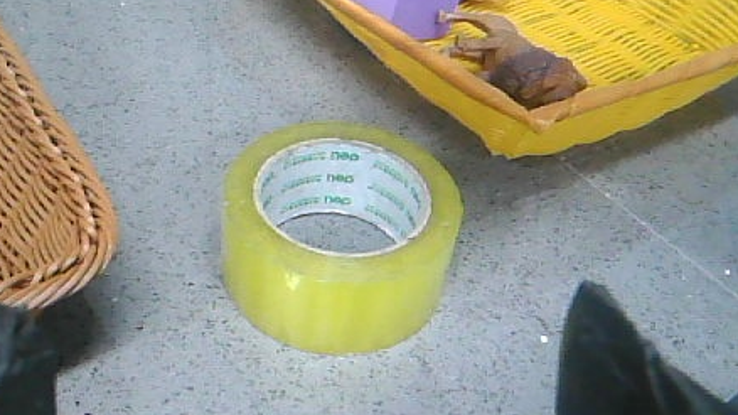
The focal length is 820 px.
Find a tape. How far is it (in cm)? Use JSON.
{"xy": [317, 299], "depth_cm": 34.6}
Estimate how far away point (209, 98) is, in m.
0.505
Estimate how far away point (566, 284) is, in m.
0.414
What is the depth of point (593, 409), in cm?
9.4
